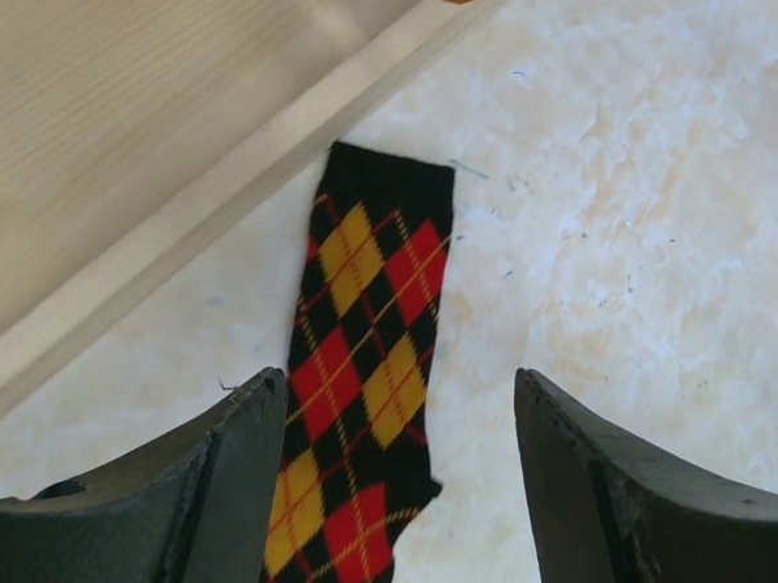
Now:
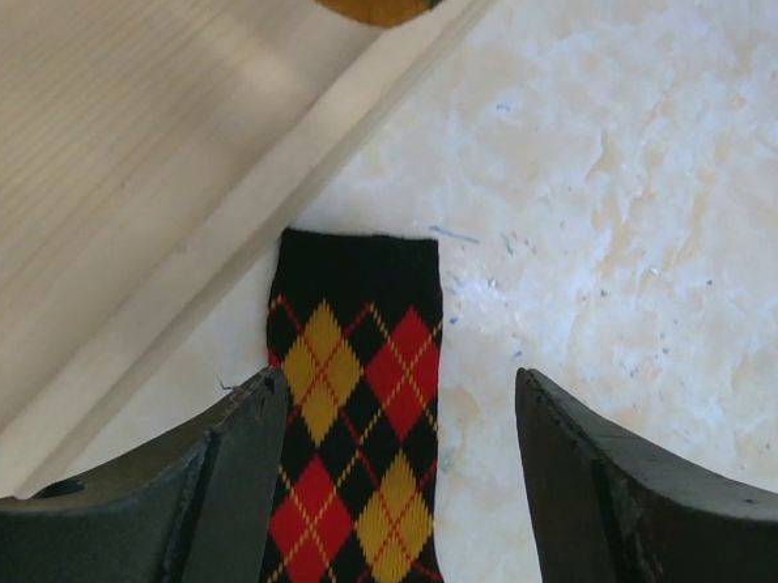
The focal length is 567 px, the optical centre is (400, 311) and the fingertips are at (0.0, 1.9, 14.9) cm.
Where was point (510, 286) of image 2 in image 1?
[509, 217]
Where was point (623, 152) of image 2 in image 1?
[612, 124]
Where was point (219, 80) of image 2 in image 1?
[294, 17]
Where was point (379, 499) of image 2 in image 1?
[385, 368]
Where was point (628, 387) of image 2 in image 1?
[596, 315]
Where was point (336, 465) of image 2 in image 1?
[353, 336]
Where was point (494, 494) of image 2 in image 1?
[477, 384]
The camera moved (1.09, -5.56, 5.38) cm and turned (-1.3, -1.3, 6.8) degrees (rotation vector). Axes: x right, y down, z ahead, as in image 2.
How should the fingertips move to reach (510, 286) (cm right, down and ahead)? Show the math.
In image 1: (509, 217)
Lens distortion: small
Corrected for the turn = (509, 217) rotated by (1.3, 1.3, -6.8) degrees = (510, 190)
Disparity in y = 190 − 286 = -96 px
Pixels from centre = 190 − 311 = -121 px
Depth = (focal length × move down − pixels from centre × move ahead) / disparity = (567 × (-5.56) − (-121) × 5.38) / (-96) = (-3152.52 − (-650.98)) / (-96) = -2501.54 / (-96) = 26.1 cm
Right of the camera = (x − centre x) × depth / focal length = (510 − 400) × 26.1 / 567 = 5.1 cm
Down from the camera = (y − centre y) × depth / focal length = (286 − 311) × 26.1 / 567 = -1.2 cm
From the fingertips = (right, down, depth) − fingertips = (5.1, -1.2, 26.1) − (0.0, 1.9, 14.9) = (5.1, -3.1, 11.2) cm
Would closing now pinch that exact spot? no
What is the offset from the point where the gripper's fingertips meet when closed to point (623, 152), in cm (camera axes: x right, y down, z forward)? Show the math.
In image 1: (612, 124)
Lens distortion: small
Corrected for the turn = (612, 124) rotated by (1.3, 1.3, -6.8) degrees = (604, 83)
Disparity in y = 83 − 152 = -69 px
Pixels from centre = 83 − 311 = -228 px
Depth = (focal length × move down − pixels from centre × move ahead) / disparity = (567 × (-5.56) − (-228) × 5.38) / (-69) = (-3152.52 − (-1226.64)) / (-69) = -1925.88 / (-69) = 27.9 cm
Right of the camera = (x − centre x) × depth / focal length = (623 − 400) × 27.9 / 567 = 11.0 cm
Down from the camera = (y − centre y) × depth / focal length = (152 − 311) × 27.9 / 567 = -7.8 cm
From the fingertips = (right, down, depth) − fingertips = (11.0, -7.8, 27.9) − (0.0, 1.9, 14.9) = (11.0, -9.7, 13.0) cm
Would closing now pinch that exact spot? no
